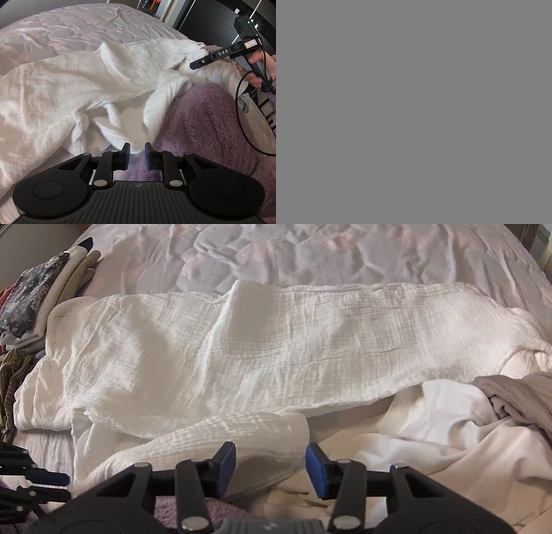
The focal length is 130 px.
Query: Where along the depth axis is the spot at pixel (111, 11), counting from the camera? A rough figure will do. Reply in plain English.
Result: It's roughly 0.69 m from the lens.
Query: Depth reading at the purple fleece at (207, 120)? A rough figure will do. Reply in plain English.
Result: 0.18 m.
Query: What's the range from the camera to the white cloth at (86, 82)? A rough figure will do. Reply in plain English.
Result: Somewhere near 0.26 m.
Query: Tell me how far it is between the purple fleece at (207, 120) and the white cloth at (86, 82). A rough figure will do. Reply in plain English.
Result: 0.25 m or so.
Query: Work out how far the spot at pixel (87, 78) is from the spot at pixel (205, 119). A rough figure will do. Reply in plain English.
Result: About 0.29 m.
